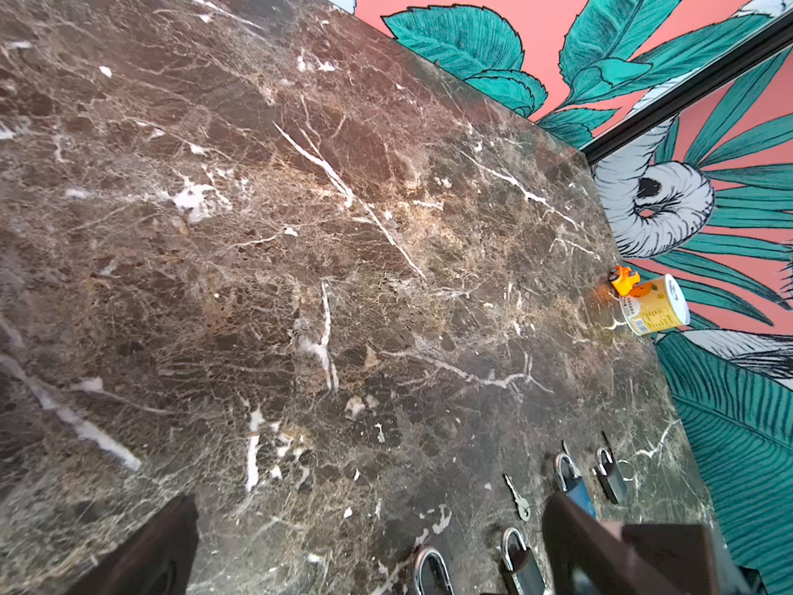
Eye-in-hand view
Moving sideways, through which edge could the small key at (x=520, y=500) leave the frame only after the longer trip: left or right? left
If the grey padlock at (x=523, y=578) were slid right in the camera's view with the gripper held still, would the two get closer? no
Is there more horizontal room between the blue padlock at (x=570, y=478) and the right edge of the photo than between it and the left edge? no
